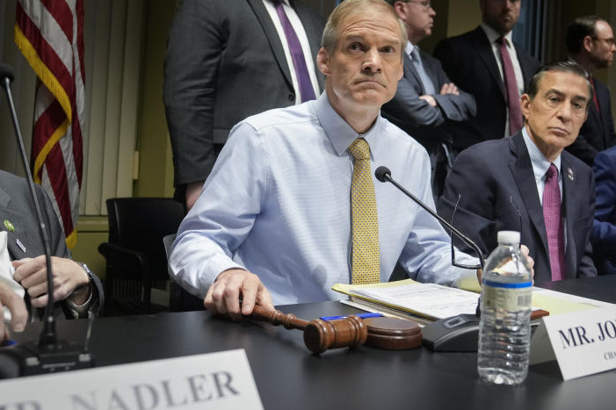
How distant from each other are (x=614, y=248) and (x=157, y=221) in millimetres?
1953

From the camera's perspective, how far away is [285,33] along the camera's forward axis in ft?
9.79

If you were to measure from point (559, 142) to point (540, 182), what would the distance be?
0.16 meters

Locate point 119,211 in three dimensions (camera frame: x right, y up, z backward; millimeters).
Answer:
(-833, -27, -3525)

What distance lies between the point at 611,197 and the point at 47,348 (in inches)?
102

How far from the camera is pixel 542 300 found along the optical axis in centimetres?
153

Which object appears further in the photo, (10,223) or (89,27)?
(89,27)

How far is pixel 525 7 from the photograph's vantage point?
6544mm

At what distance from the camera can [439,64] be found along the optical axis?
12.5 feet

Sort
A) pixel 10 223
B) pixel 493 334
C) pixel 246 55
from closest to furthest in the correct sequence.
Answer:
pixel 493 334 → pixel 10 223 → pixel 246 55

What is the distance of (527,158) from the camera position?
8.15 feet

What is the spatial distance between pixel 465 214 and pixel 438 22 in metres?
3.10

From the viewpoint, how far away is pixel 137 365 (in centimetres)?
78

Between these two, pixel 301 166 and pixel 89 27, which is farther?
pixel 89 27

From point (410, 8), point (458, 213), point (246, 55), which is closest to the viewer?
point (458, 213)

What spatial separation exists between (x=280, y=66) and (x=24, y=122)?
1696 millimetres

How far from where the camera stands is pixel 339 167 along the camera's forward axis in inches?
72.9

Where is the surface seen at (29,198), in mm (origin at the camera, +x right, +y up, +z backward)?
(-623, 14, -1793)

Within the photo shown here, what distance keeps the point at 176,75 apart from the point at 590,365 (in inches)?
80.5

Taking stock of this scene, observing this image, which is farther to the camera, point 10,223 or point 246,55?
point 246,55

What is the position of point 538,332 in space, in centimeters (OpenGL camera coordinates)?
(33, -18, -114)

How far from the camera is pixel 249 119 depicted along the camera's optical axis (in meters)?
1.86

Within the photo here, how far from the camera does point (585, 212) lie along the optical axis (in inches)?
101
